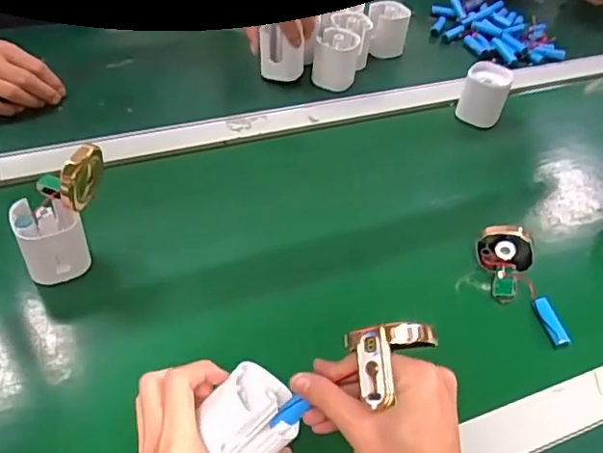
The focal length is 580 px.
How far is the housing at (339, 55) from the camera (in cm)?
79.9
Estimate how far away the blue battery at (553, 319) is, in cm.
54.7
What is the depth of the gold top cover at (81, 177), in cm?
50.2
